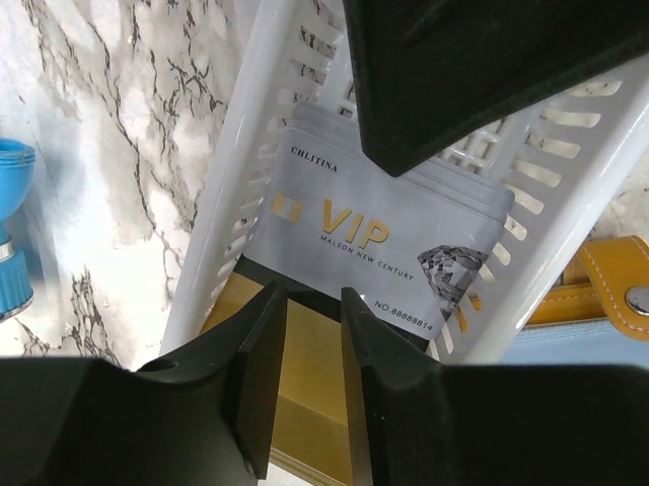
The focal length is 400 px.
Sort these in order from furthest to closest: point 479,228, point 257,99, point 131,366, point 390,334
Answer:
point 131,366 → point 479,228 → point 257,99 → point 390,334

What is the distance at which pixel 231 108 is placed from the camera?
0.122 meters

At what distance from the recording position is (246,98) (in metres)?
0.121

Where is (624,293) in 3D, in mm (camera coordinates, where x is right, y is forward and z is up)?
(94, 124, -14)

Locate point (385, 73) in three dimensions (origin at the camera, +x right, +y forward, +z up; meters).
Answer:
(0.012, 0.080, 0.035)

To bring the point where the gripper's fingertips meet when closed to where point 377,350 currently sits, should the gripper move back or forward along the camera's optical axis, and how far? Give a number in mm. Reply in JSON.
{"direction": "back", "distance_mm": 64}

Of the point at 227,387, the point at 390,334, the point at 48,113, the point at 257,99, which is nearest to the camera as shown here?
the point at 227,387

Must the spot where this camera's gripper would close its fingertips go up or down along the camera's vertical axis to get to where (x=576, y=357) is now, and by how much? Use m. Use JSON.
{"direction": "down", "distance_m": 0.023}

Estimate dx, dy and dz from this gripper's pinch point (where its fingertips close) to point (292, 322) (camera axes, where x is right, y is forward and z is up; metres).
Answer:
(-0.008, 0.015, -0.012)

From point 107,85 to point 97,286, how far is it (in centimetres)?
9.5

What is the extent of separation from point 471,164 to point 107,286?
175mm

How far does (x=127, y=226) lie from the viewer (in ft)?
0.595

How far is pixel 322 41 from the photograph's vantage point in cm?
13.8

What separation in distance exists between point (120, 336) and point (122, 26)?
143 millimetres

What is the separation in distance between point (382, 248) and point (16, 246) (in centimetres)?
16.7

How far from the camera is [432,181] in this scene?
140mm

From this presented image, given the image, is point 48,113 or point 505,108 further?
point 48,113

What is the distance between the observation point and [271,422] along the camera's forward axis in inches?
4.60

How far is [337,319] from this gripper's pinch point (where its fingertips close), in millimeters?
19

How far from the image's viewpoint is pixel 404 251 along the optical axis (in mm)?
150

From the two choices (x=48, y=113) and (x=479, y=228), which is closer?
(x=479, y=228)

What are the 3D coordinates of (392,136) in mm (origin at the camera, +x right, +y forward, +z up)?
(15, 90, 25)

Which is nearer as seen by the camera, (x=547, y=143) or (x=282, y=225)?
(x=547, y=143)

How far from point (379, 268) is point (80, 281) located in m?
0.149

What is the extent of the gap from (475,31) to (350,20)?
2.3 cm

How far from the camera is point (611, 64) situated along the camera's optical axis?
6.0 cm

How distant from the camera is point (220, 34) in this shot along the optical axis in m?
0.149
